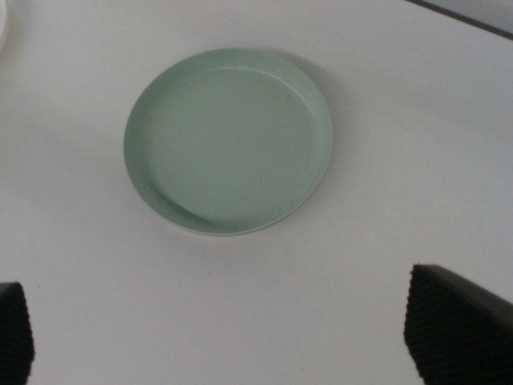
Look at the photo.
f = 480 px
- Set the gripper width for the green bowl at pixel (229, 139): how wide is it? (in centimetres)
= 18.5
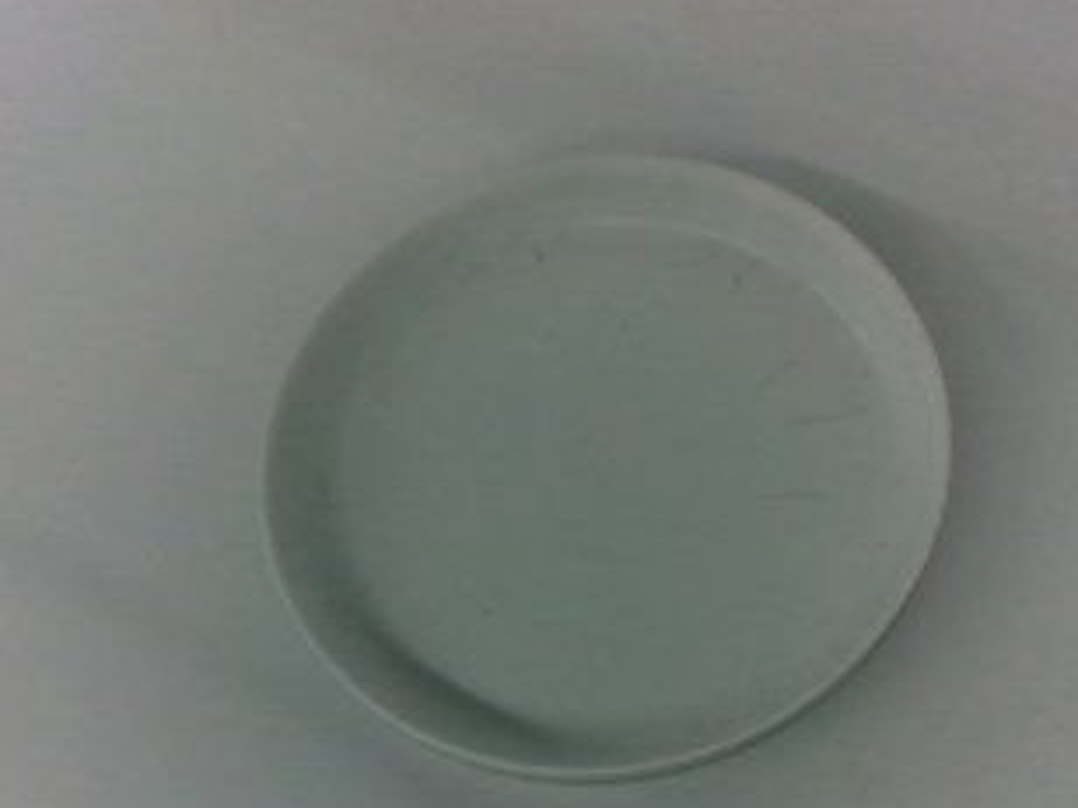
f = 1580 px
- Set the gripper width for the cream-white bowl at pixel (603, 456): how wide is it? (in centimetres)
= 18.8
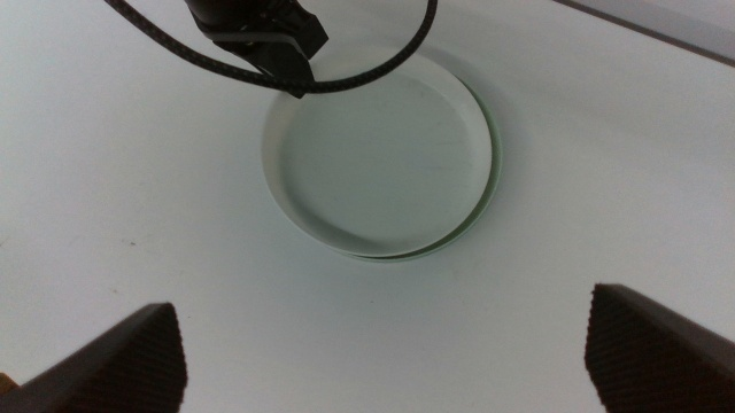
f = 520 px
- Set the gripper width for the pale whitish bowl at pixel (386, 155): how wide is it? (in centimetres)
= 19.0
